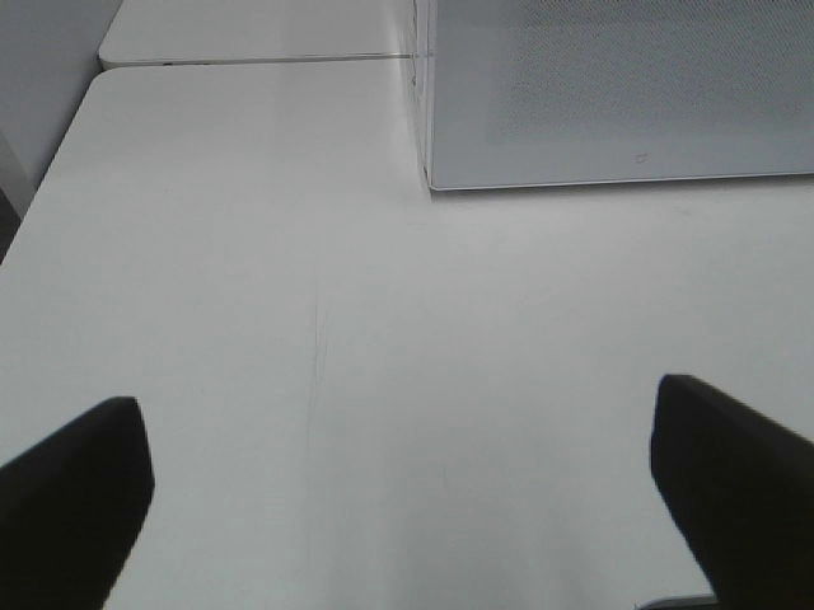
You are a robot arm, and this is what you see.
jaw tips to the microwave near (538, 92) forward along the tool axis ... 40.7 centimetres
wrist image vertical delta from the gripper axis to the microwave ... up: 3.3 centimetres
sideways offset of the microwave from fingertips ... right: 11.0 centimetres
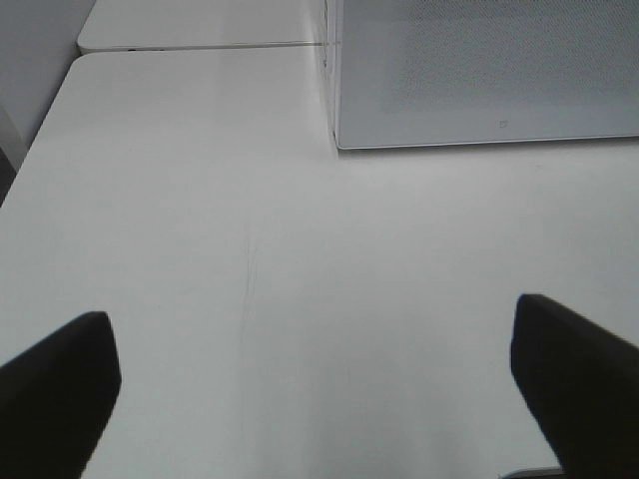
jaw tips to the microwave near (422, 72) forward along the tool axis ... 40.7 centimetres
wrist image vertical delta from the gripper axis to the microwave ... up: 3.3 centimetres
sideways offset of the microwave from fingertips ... right: 11.0 centimetres
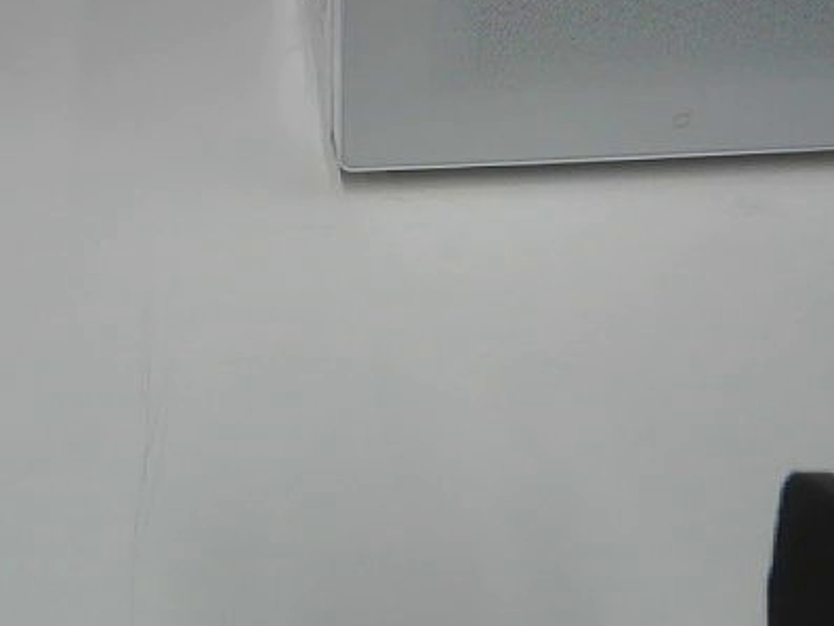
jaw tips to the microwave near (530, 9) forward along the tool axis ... 39.5 centimetres
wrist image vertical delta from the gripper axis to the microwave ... up: 3.2 centimetres
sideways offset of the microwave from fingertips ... right: 8.2 centimetres
